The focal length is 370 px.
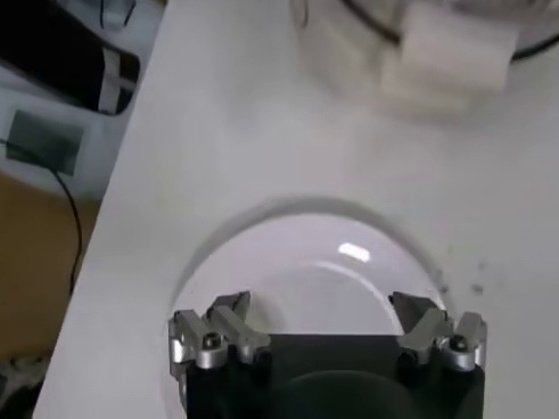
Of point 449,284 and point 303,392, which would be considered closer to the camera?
point 303,392

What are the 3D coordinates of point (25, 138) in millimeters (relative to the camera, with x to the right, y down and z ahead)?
(-610, -171, 935)

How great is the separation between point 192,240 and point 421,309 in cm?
29.5

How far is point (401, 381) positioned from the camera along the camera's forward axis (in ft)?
0.446

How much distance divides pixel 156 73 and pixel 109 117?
22.23 inches

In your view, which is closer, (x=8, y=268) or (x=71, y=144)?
(x=71, y=144)

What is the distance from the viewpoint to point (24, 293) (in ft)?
3.732

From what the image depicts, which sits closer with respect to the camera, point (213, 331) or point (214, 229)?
point (213, 331)

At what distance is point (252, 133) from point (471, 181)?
275mm

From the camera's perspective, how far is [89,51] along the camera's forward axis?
0.861 m

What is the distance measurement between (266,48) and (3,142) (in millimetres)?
803

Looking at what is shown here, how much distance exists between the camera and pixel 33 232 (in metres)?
1.157

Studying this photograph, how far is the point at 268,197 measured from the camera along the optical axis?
0.435 metres

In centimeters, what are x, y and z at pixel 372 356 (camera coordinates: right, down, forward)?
(3.8, 6.0, 14.9)

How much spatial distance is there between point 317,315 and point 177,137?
260 mm

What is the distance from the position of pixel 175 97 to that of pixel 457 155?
1.139 ft

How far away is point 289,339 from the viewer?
16.3cm

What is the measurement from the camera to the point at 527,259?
0.435 metres

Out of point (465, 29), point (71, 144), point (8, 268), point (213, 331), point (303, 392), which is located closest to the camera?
point (303, 392)

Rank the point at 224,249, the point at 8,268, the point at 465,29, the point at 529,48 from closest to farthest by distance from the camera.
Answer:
the point at 465,29
the point at 529,48
the point at 224,249
the point at 8,268

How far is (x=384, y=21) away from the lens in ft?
0.931

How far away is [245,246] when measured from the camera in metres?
0.408

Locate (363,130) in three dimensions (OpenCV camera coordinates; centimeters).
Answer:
(10.3, -9.6, 44.8)
